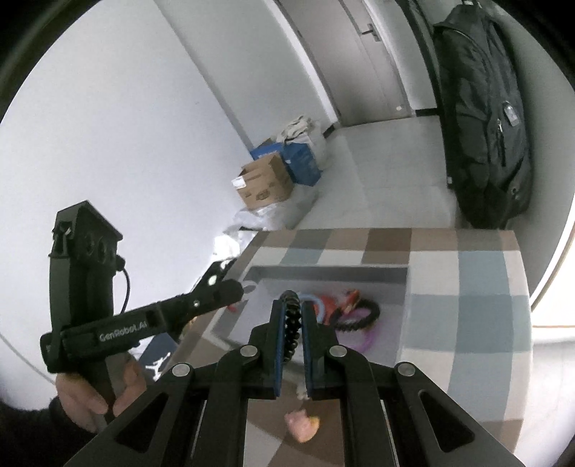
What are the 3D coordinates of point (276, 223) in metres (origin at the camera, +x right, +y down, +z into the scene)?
(-0.084, -0.137, 1.126)

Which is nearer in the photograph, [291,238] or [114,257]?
[114,257]

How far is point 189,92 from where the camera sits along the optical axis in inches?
35.77

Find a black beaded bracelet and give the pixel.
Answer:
(359, 313)

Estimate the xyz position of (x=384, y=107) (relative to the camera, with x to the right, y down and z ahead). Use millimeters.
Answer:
(944, -1482, 1818)

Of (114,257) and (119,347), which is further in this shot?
(114,257)

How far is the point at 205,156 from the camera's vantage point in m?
1.073

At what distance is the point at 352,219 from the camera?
40.94 inches

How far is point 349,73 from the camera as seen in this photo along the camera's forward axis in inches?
66.40

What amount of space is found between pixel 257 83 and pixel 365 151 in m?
0.993

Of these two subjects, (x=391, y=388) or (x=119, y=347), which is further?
(x=119, y=347)

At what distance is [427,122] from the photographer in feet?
5.044

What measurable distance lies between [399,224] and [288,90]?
157.7cm

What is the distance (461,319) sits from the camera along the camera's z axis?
16.1 cm

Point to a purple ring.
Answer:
(359, 341)

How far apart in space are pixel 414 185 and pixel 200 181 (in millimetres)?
1139

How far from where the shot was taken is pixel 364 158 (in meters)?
1.443

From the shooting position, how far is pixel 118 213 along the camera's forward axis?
29.58 inches

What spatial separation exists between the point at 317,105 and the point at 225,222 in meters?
1.697
